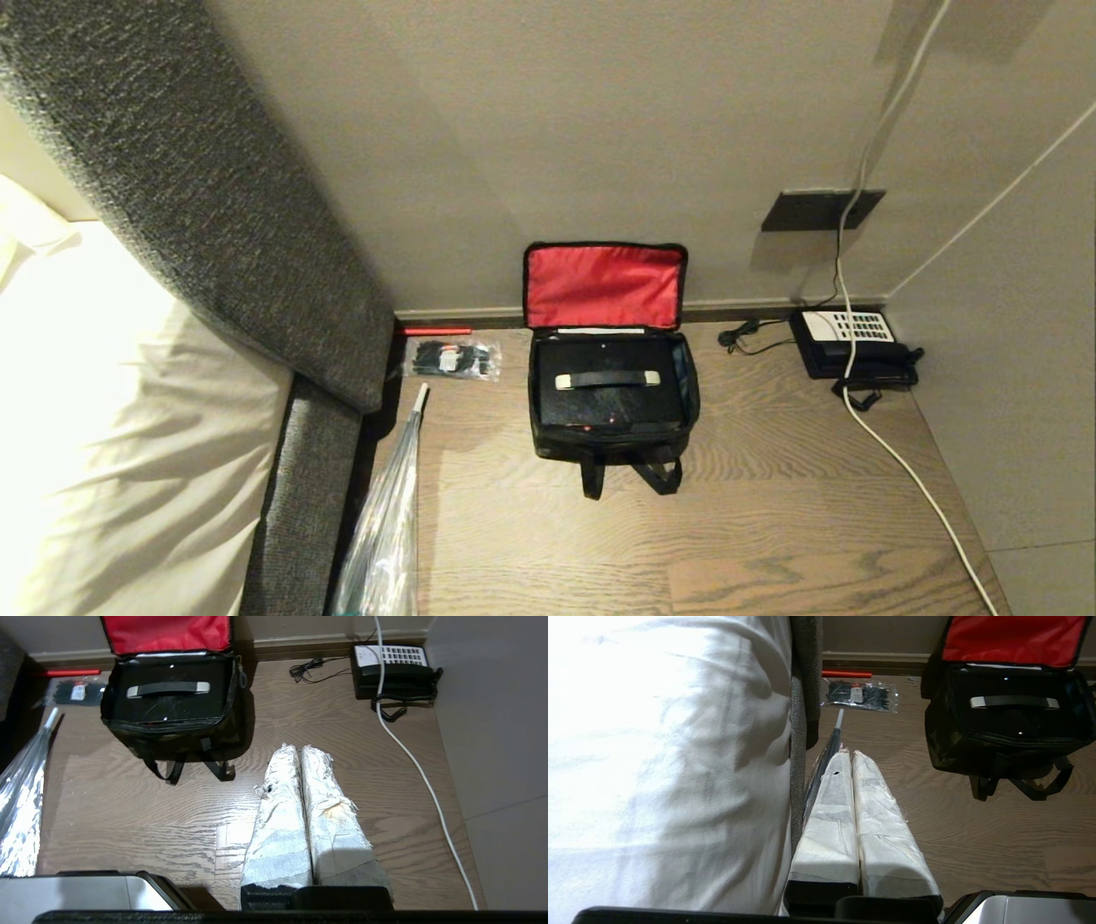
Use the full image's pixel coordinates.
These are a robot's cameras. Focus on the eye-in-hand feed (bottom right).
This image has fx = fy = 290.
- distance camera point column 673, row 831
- 14.6 cm.
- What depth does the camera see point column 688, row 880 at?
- 14.7 cm.
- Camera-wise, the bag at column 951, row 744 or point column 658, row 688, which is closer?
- Point column 658, row 688.
